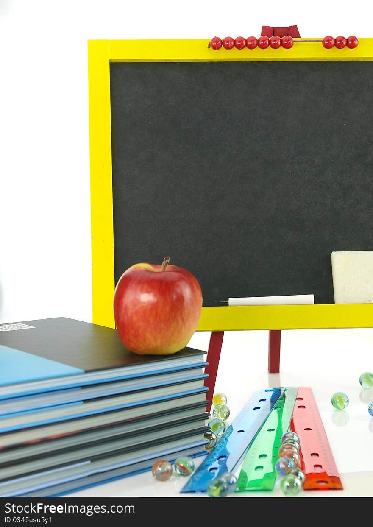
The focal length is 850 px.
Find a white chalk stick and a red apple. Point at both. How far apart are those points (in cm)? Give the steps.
White chalk stick: pixel (272, 301), depth ≈ 92.3 cm
Red apple: pixel (157, 308), depth ≈ 70.1 cm
Gap across the image ≈ 11.8 cm
Depth gap = 92.3 - 70.1 = 22.2 cm
Straight-line distance = √(gap across the image² + depth gap²) = √(11.8² + 22.2²) = 25.1 cm
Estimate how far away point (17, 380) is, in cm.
62.3
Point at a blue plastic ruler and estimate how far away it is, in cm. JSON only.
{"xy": [235, 439], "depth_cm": 76.2}
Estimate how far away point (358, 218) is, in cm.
94.0
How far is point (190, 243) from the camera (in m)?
0.932
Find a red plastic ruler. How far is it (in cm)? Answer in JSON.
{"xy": [313, 444], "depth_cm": 75.2}
